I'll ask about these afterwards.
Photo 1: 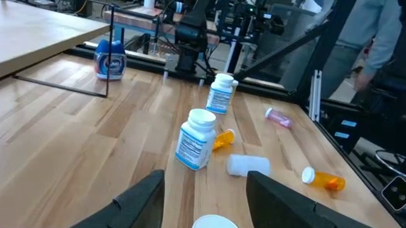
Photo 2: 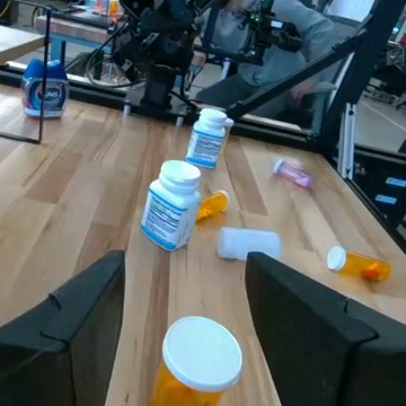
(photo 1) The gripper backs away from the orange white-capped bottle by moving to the left.
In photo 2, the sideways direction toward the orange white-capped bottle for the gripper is right.
